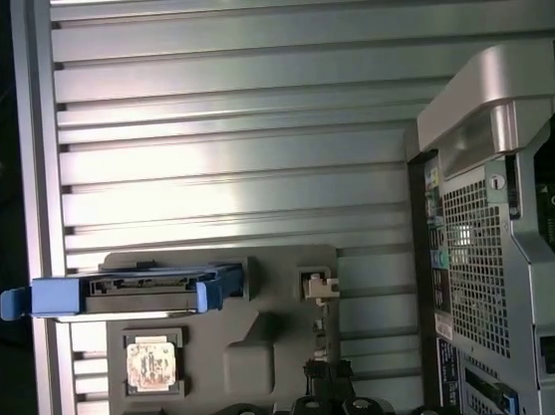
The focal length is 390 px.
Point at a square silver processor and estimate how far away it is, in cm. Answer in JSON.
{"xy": [151, 370], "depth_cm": 34.8}
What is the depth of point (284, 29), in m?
0.375
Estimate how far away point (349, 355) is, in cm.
37.1
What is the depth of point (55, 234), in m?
0.370
